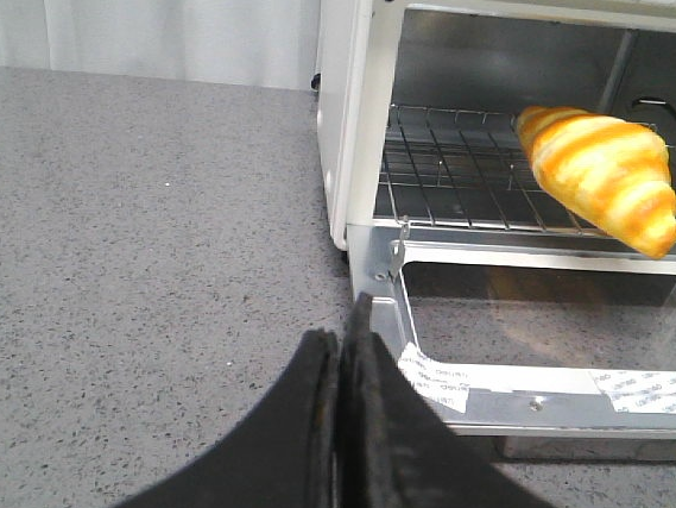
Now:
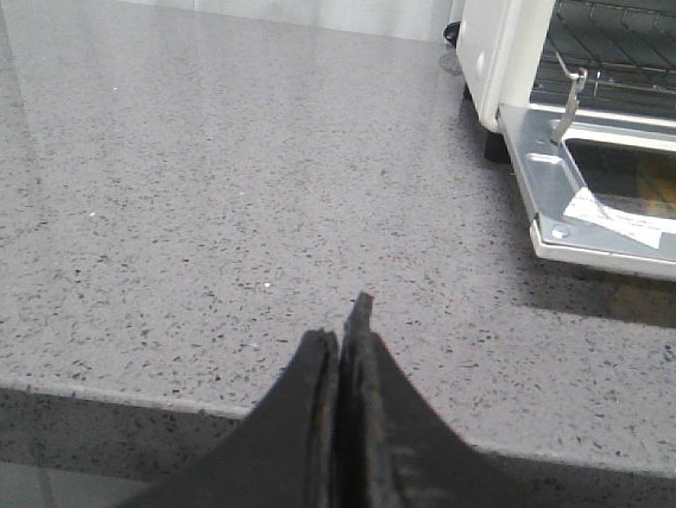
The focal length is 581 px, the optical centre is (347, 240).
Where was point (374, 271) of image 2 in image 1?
hidden
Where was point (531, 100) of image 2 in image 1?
[375, 215]
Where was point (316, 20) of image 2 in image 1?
[183, 73]
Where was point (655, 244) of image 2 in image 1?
[462, 408]
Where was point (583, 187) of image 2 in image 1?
[410, 341]
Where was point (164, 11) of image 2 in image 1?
[17, 74]
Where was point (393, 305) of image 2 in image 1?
hidden
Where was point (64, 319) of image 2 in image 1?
out of view
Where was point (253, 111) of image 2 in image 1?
[115, 226]
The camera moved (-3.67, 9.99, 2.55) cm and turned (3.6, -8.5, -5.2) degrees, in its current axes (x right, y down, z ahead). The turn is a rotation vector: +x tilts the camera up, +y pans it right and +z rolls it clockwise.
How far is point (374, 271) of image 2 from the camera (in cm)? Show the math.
Same point in image 1: hidden, so can't triangulate
Depth: about 25.9 cm
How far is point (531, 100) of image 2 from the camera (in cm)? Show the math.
Same point in image 1: (375, 215)
Lens distortion: small
Without the rotation = (375, 215) rotated by (-3.6, 8.5, 5.2) degrees = (463, 258)
Shift in y = 258 - 100 = 158 px
Pixels from centre = 258 - 240 = 18 px
Depth = (focal length * move down - pixels from centre * move ahead) / shift = (581 * 9.99 - 18 * 2.55) / 158 = (5804.19 - 45.9) / 158 = 5758.29 / 158 = 36.4 cm
